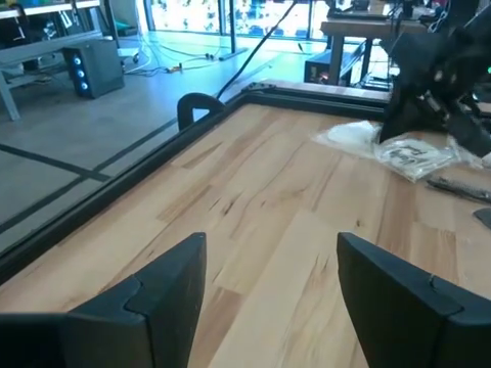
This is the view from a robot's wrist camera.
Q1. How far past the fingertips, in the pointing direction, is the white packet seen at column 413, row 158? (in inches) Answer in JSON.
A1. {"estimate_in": 14.4}

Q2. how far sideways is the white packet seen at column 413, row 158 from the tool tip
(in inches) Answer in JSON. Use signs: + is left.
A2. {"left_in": -9.0}

